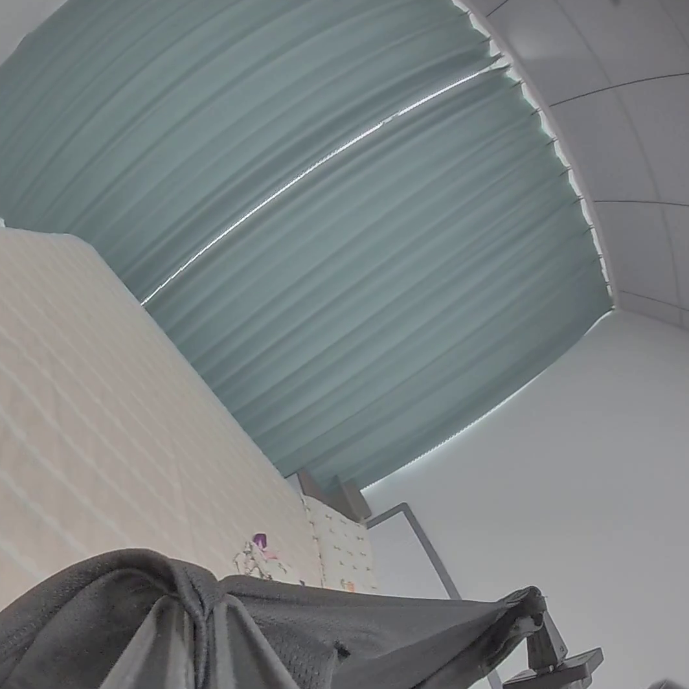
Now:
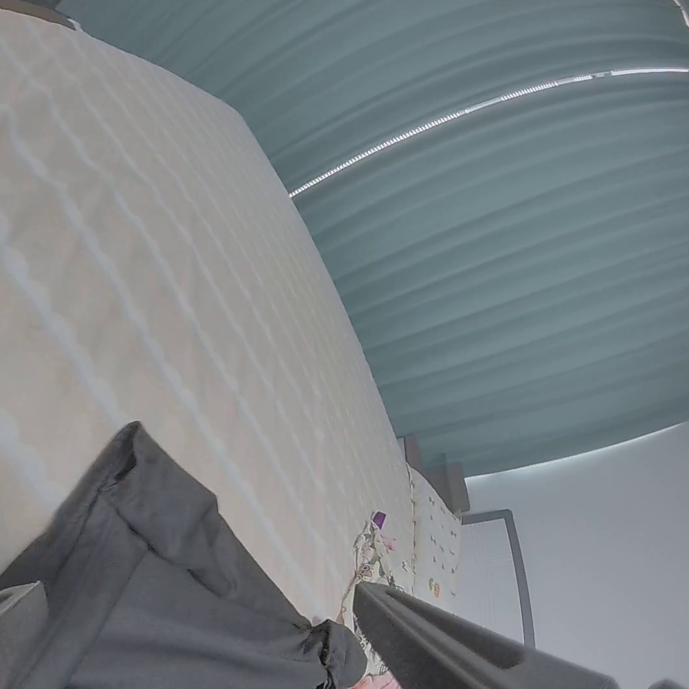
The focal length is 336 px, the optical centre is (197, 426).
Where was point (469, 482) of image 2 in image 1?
[365, 492]
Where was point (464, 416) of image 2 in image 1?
[340, 439]
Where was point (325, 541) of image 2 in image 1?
[196, 557]
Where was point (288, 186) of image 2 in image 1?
[143, 292]
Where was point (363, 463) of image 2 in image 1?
[235, 499]
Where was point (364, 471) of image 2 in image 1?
[237, 505]
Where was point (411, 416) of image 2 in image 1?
[295, 452]
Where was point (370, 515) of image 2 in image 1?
[249, 536]
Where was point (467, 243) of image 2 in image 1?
[296, 302]
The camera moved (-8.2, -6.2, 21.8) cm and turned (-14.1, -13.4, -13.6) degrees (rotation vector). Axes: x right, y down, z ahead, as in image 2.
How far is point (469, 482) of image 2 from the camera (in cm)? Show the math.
Match in image 1: (365, 492)
Lens distortion: too large to triangulate
Estimated depth ~ 153.1 cm
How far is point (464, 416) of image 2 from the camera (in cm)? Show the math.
Match in image 1: (340, 439)
Lens distortion: too large to triangulate
Estimated depth ~ 143.8 cm
